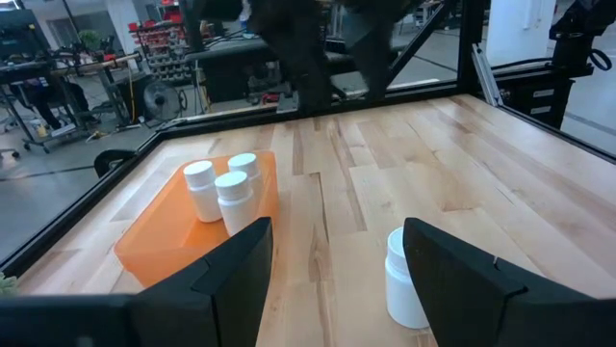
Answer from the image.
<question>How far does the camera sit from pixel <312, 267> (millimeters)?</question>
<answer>around 295 millimeters</answer>
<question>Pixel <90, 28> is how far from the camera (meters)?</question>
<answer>around 3.29 meters</answer>
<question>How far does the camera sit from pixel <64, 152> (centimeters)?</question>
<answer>around 282 centimeters</answer>
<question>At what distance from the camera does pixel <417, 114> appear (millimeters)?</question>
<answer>around 580 millimeters</answer>
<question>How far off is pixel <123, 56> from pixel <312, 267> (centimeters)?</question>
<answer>around 351 centimeters</answer>
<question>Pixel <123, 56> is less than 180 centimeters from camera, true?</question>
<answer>no</answer>
